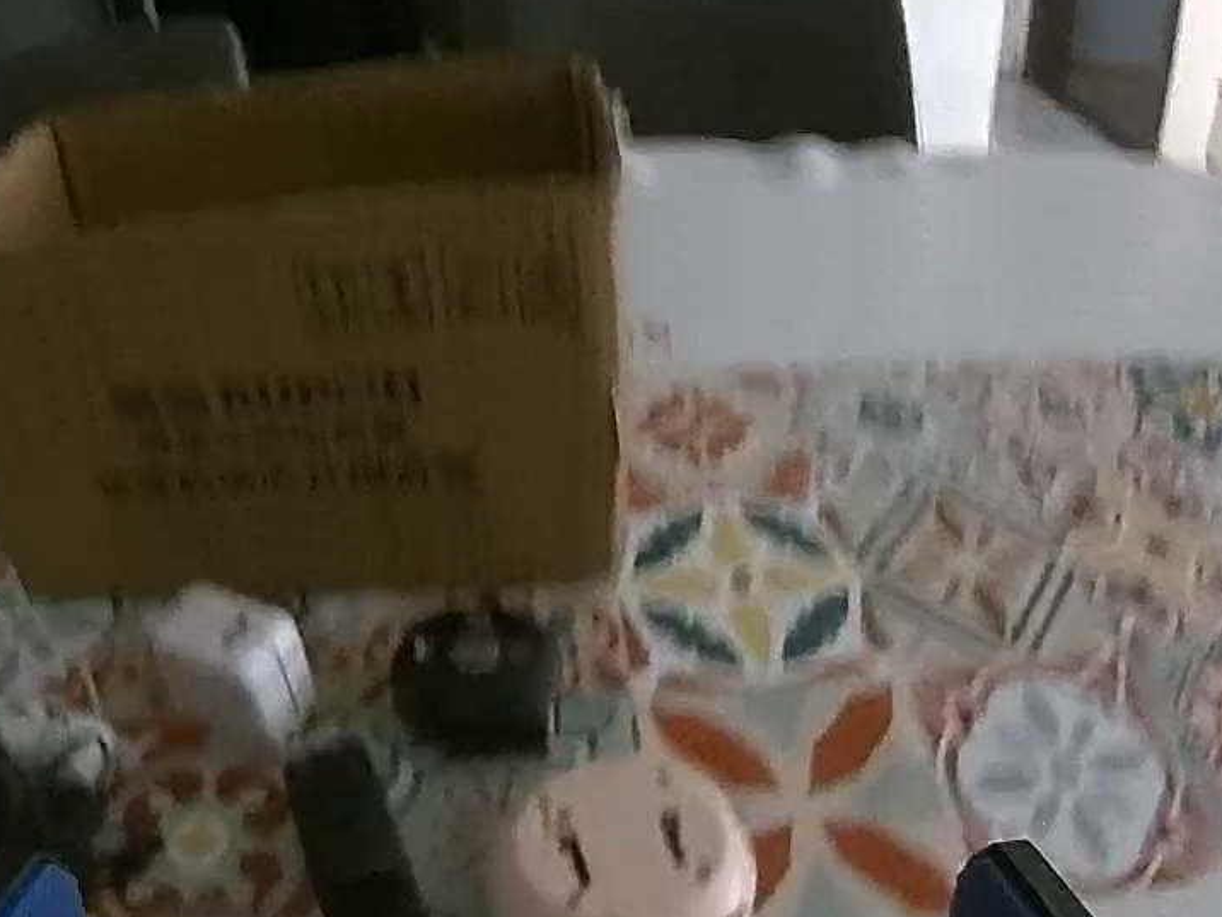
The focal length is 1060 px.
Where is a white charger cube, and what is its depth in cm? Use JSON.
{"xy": [234, 660], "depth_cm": 30.5}
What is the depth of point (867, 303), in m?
0.53
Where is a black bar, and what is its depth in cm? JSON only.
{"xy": [357, 881], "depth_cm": 26.5}
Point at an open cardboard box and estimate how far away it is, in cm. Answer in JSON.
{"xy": [294, 352], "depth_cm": 31.8}
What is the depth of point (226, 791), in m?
0.32
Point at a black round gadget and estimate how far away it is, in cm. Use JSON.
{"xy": [482, 685], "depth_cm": 31.7}
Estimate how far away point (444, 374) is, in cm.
32.0
